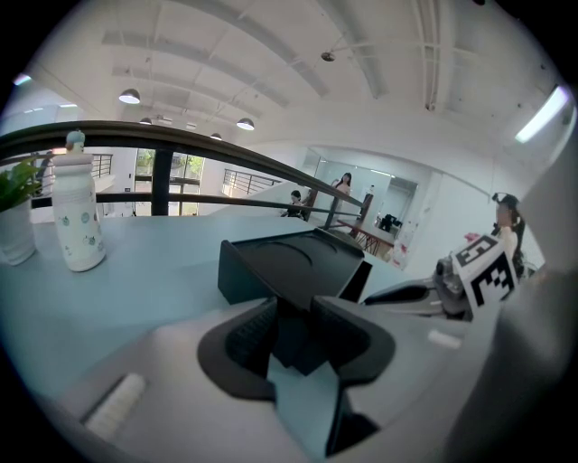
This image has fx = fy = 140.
<question>Say the depth of the box near [280, 263]. (in meters) Leave out the unit.</question>
<answer>0.18</answer>
<question>What is the depth value of the surface at [378, 125], in meters? Leave out the unit.</question>
<answer>2.29</answer>
<question>whether the surface at [340, 279] is farther from the viewer than the surface at [335, 152]</question>
<answer>no</answer>
<question>How far away from the viewer does the surface at [211, 155] sit, in meters? Leave out the unit.</question>
<answer>0.45</answer>
<question>what depth is the surface at [283, 109] at
(in meters) Leave out the unit.</question>
<answer>3.91</answer>
<question>Where along the depth axis is the surface at [395, 122], counting from the camera, in meters? Leave out the unit.</question>
<answer>2.05</answer>
<question>Range to the surface at [228, 192], in meters? Leave out the unit.</question>
<answer>6.67</answer>
